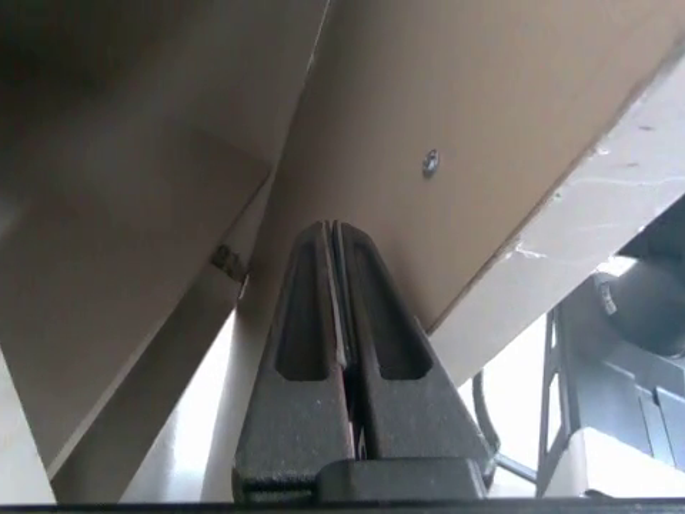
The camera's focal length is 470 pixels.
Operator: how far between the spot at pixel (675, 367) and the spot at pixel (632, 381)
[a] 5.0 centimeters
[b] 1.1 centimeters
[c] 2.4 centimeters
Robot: a
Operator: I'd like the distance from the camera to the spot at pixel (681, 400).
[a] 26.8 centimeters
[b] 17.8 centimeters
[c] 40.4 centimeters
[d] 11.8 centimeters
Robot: c
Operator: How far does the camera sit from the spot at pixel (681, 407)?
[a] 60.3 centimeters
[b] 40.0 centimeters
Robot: b
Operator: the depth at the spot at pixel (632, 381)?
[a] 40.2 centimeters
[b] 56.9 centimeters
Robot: a
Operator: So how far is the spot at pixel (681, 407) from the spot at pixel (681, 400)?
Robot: 0.7 centimeters.
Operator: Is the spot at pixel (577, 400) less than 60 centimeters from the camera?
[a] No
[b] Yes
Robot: b
